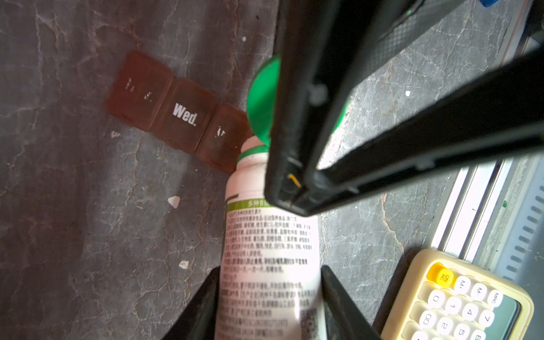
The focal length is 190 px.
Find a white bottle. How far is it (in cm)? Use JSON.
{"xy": [271, 298], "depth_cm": 6.9}
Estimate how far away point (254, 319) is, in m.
0.067
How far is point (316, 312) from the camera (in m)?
0.073
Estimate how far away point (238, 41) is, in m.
0.143
